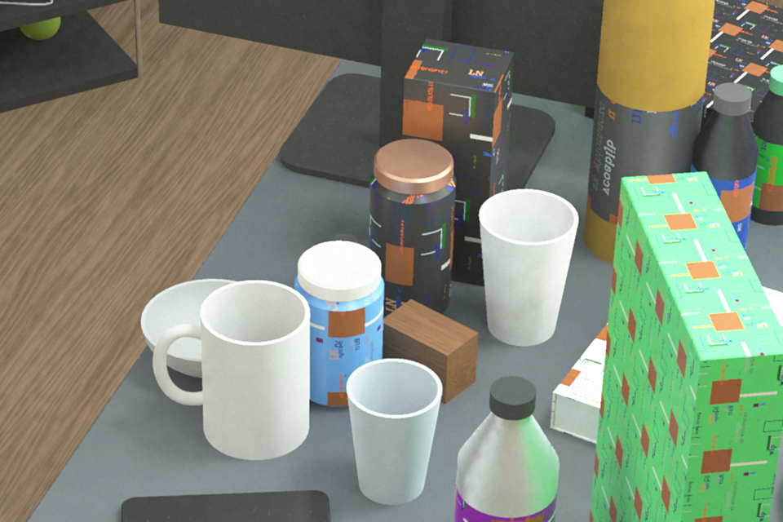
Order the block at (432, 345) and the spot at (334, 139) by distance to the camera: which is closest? block at (432, 345)
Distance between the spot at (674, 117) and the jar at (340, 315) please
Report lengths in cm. 34
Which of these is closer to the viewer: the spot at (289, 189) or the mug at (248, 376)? mug at (248, 376)
